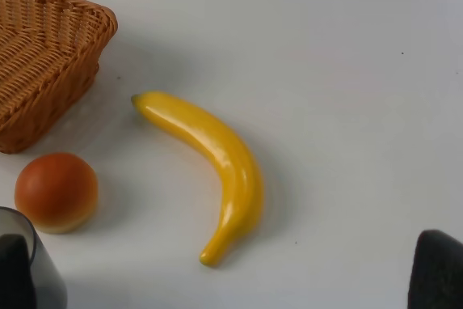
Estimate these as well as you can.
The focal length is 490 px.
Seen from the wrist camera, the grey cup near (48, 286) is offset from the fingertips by 4 in left.
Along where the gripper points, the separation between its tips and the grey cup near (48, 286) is 6 in.
